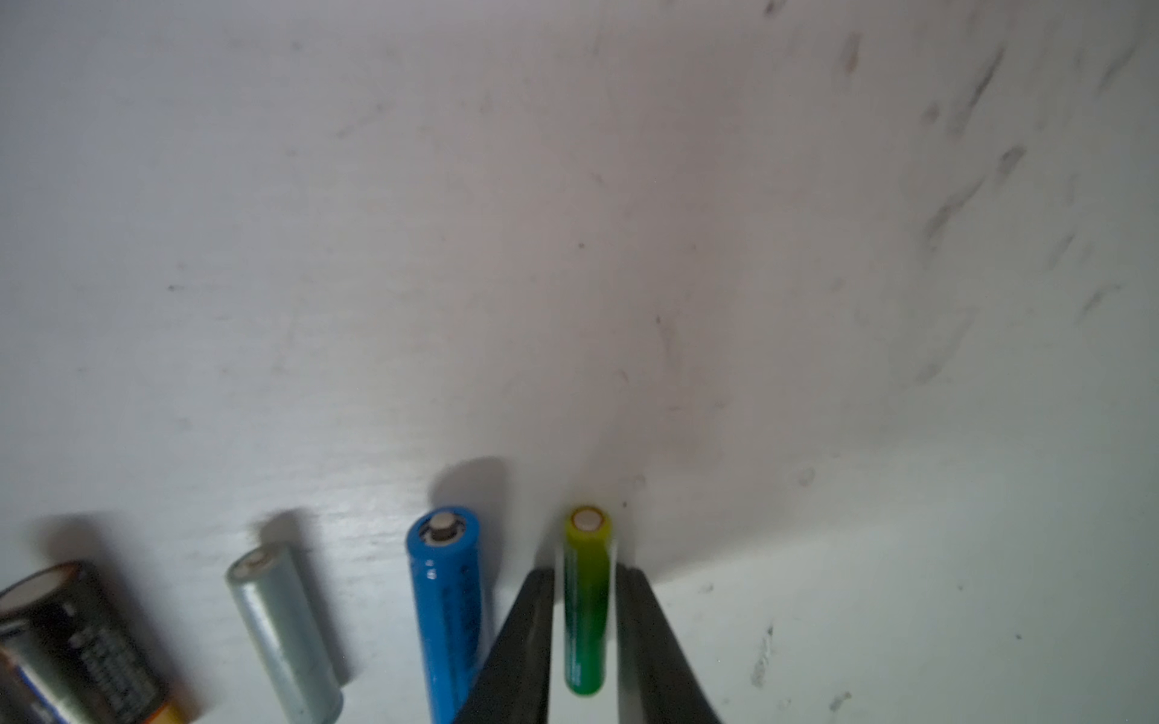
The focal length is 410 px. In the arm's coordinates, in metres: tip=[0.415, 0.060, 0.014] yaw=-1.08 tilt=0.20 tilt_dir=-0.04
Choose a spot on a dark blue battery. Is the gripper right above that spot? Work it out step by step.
Dark blue battery: pixel (444, 534)
Where the gripper would land: (581, 591)
Gap right in the picture ~ -0.028 m
Gap up in the picture ~ 0.023 m
Picture right, in the arm's axes = (cos(yaw), sin(yaw)) = (cos(-1.08), sin(-1.08)) = (0.471, -0.882)
Picture up, in the arm's axes = (-sin(yaw), cos(yaw)) = (0.882, 0.471)
Move = gap right * picture right + gap up * picture up = -0.028 * (0.471, -0.882) + 0.023 * (0.882, 0.471) = (0.007, 0.036) m
New position = tip + move = (0.415, 0.060) + (0.007, 0.036) = (0.422, 0.096) m
Distance to move = sqrt(0.007**2 + 0.036**2) = 0.037 m
Lined up (within 0.02 m)? 0.037 >= 0.02, so no
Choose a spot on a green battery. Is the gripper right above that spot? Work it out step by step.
Green battery: pixel (589, 523)
Where the gripper would land: (581, 591)
Gap right in the picture ~ 0.001 m
Gap up in the picture ~ 0.021 m
Picture right, in the arm's axes = (cos(yaw), sin(yaw)) = (cos(-1.08), sin(-1.08)) = (0.471, -0.882)
Picture up, in the arm's axes = (-sin(yaw), cos(yaw)) = (0.882, 0.471)
Move = gap right * picture right + gap up * picture up = 0.001 * (0.471, -0.882) + 0.021 * (0.882, 0.471) = (0.019, 0.009) m
New position = tip + move = (0.415, 0.060) + (0.019, 0.009) = (0.434, 0.069) m
Distance to move = sqrt(0.019**2 + 0.009**2) = 0.021 m
Lined up (within 0.02 m)? 0.021 >= 0.02, so no
